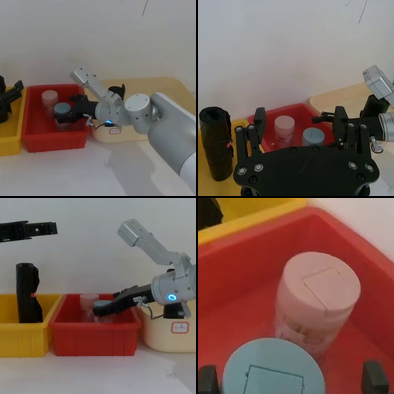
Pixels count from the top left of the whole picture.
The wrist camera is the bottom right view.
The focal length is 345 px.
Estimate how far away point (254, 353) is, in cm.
15.4
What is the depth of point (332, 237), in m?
0.27
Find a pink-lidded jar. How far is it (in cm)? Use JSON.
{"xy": [318, 299], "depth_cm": 19.9}
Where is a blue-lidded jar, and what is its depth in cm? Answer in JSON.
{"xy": [273, 390], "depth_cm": 14.6}
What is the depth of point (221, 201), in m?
0.36
